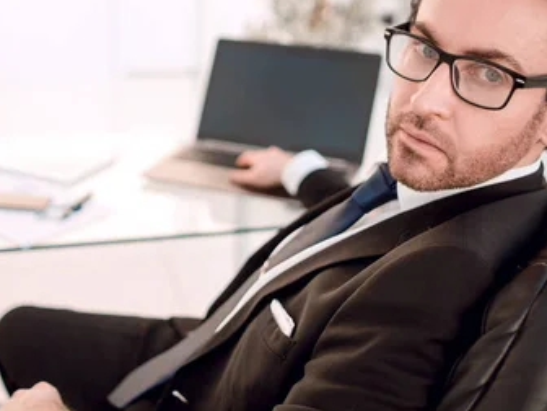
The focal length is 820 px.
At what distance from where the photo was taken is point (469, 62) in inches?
42.6

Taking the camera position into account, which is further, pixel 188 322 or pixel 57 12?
pixel 57 12

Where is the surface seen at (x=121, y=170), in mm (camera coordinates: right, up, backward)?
(-373, 86, -2011)

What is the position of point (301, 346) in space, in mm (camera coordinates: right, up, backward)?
(35, -175, -1023)

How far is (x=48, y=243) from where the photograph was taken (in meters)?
1.60

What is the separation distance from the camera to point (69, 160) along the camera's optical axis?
2032 mm

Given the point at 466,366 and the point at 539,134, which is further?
the point at 539,134

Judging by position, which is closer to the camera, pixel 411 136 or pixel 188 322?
pixel 411 136

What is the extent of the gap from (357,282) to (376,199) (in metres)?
0.30

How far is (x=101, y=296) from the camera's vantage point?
2803 millimetres

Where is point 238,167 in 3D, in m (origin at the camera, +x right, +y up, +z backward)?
(-0.09, 0.09, -2.01)

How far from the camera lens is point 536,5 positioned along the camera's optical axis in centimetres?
103

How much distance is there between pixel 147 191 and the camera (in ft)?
6.21

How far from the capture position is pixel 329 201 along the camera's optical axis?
1429mm

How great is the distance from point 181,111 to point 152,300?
7.95 ft

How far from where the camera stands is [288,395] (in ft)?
3.03

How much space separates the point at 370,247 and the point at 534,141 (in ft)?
0.88

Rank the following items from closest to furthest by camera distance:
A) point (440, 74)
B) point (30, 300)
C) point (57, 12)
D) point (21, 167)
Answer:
point (440, 74), point (21, 167), point (30, 300), point (57, 12)

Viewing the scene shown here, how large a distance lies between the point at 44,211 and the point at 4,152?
0.44 m

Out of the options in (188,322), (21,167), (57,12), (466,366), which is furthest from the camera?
(57,12)

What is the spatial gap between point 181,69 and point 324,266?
16.2 feet

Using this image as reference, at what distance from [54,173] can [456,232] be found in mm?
1213

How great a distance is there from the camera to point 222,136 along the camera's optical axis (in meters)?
2.13
